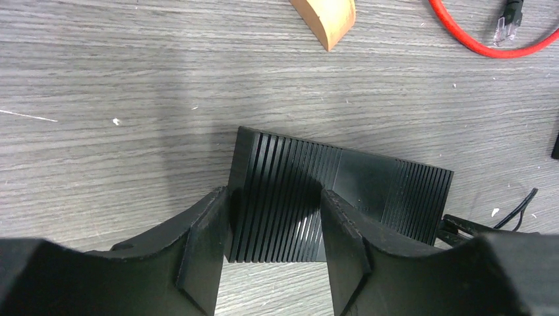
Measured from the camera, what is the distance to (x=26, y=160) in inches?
4.80

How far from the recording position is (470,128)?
225mm

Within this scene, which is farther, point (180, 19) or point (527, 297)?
point (180, 19)

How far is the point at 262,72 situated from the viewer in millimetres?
154

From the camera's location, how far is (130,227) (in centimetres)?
14.3

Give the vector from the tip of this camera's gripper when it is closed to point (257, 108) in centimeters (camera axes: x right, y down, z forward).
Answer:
(-1.0, -4.6, 0.7)

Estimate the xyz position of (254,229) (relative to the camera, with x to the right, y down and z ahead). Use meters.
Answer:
(-0.012, 0.034, 0.140)

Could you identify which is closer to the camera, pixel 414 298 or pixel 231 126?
pixel 414 298

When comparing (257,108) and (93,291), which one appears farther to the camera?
(257,108)

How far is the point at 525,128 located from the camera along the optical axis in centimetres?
25.3

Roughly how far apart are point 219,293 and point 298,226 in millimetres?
66

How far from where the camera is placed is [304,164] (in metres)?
0.145

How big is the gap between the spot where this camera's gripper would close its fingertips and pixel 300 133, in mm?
42

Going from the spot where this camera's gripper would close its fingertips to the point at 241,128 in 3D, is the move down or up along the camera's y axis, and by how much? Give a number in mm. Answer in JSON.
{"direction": "up", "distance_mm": 35}

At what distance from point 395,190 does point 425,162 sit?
0.209 ft

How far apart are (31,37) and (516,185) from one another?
362 mm

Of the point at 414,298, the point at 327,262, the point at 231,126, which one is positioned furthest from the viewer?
the point at 231,126

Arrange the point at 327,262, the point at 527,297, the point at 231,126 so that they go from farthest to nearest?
the point at 231,126 > the point at 327,262 > the point at 527,297

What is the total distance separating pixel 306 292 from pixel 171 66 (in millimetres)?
162

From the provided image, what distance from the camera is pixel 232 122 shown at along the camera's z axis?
153 mm

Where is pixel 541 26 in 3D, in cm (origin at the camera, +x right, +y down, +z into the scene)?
(21.8, -11.1, 23.5)

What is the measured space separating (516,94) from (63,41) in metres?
0.317

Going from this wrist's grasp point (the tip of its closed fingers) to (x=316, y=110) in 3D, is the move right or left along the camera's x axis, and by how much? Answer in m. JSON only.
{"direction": "right", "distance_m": 0.025}

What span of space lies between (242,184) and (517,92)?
0.253 metres

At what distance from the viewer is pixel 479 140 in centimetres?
23.2

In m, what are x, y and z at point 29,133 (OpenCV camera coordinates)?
(-0.107, -0.011, 0.121)

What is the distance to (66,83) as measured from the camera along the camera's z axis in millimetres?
123
